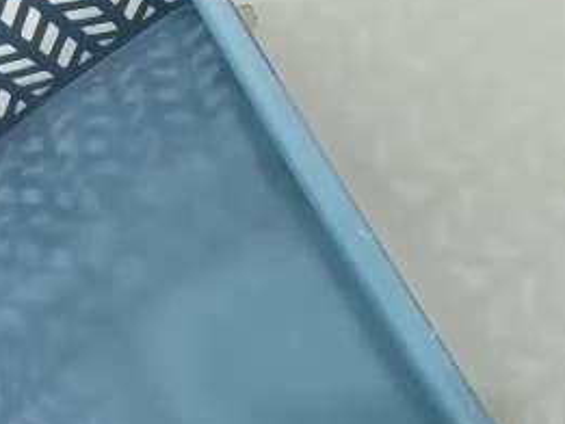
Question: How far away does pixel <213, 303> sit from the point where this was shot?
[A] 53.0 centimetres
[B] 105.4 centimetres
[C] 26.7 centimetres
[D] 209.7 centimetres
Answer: [C] 26.7 centimetres

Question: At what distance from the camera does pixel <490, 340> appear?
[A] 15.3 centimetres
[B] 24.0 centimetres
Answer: [B] 24.0 centimetres

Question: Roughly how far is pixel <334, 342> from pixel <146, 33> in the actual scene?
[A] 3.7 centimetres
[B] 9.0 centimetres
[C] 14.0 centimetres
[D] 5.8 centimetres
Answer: [C] 14.0 centimetres

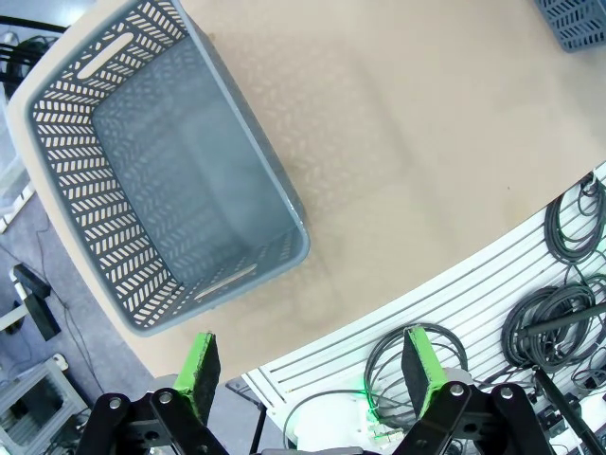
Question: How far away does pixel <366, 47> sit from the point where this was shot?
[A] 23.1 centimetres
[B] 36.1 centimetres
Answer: [B] 36.1 centimetres

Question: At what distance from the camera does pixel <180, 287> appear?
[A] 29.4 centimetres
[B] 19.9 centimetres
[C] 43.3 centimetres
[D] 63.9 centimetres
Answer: [C] 43.3 centimetres

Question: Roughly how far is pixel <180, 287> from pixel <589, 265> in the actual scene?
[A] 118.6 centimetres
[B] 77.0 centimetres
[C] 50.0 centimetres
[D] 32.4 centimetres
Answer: [B] 77.0 centimetres

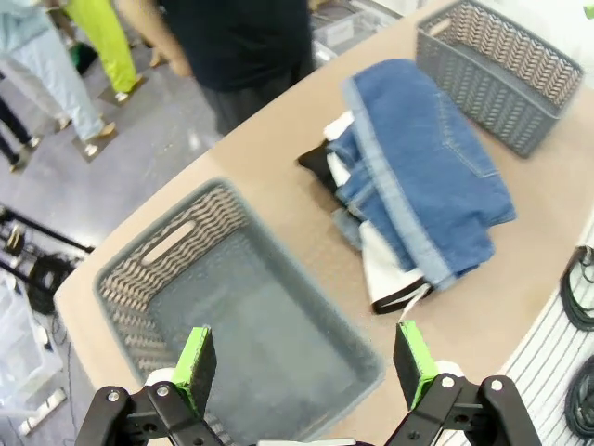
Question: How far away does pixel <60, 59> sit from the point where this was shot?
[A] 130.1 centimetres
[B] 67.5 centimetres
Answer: [A] 130.1 centimetres

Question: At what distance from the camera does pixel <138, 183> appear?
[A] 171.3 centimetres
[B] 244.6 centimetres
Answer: [A] 171.3 centimetres

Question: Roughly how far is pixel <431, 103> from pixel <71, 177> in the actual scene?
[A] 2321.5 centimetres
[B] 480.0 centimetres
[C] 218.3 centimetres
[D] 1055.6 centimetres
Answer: [C] 218.3 centimetres

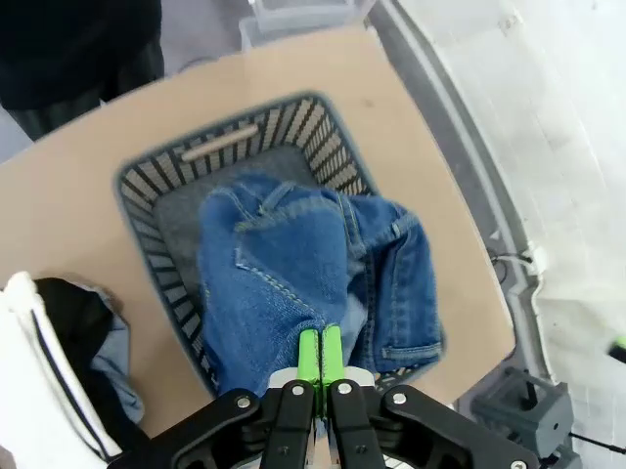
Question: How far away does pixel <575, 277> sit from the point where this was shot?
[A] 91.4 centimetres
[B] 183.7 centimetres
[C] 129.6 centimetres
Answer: [C] 129.6 centimetres

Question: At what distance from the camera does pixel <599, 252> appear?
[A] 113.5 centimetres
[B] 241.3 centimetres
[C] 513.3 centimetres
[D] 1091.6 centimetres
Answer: [A] 113.5 centimetres

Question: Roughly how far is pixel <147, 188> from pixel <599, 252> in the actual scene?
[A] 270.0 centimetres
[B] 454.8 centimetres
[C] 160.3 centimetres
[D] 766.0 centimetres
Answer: [C] 160.3 centimetres

